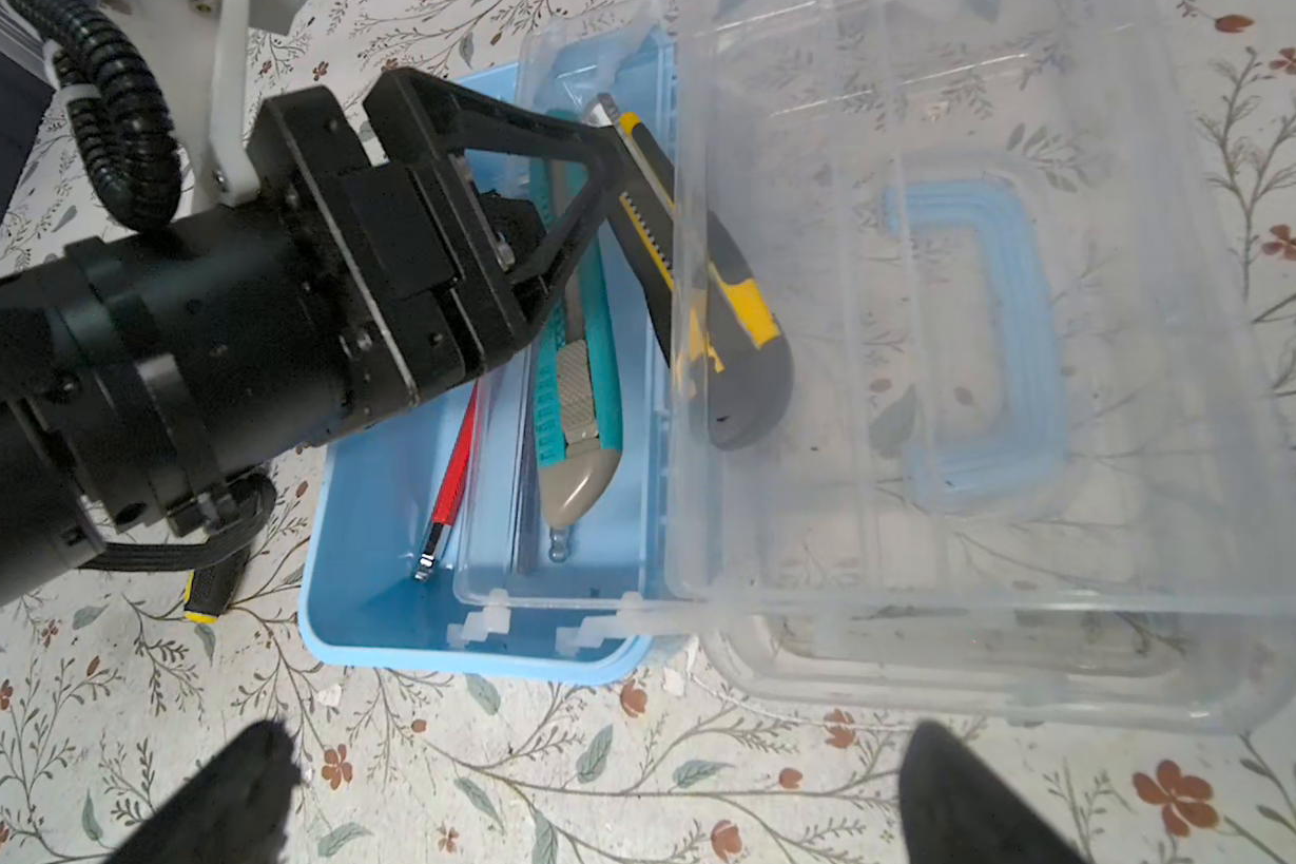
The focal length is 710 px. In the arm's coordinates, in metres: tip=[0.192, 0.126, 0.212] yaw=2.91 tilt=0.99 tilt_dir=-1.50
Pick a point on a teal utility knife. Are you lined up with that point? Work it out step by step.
Teal utility knife: at (580, 433)
Going straight down, the gripper lands at: (818, 741)
Offset right in the image ≈ -0.056 m
Offset up in the image ≈ 0.092 m
Image right, in the arm's axes = (cos(yaw), sin(yaw)) = (cos(2.91), sin(2.91)) = (-0.973, 0.230)
Image up, in the arm's axes = (-sin(yaw), cos(yaw)) = (-0.230, -0.973)
Move = offset right * image right + offset up * image up = -0.056 * (-0.973, 0.230) + 0.092 * (-0.230, -0.973) = (0.033, -0.102) m
New position = tip + move = (0.192, 0.126) + (0.033, -0.102) = (0.225, 0.024) m
Distance to move = sqrt(0.033^2 + (-0.102)^2) = 0.107 m
Lined up (within 0.02 m)? 0.107 >= 0.02, so no
